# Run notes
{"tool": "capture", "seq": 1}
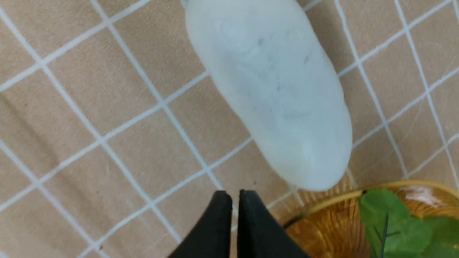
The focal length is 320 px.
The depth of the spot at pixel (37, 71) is 15.9 cm.
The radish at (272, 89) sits 15.0 cm from the camera.
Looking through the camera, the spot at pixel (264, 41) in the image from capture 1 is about 14.0 cm away.
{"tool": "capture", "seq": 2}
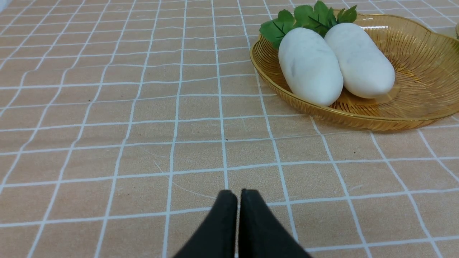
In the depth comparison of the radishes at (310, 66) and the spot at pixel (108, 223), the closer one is the spot at pixel (108, 223).
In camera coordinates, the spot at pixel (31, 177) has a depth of 27.8 cm.
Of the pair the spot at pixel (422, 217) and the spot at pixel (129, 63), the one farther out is the spot at pixel (129, 63).
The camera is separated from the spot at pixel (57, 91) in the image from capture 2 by 37.4 cm.
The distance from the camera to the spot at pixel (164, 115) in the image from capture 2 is 34.2 cm.
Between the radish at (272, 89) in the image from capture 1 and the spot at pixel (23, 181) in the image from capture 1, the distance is 13.6 cm.
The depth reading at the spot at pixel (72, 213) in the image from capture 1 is 18.0 cm.
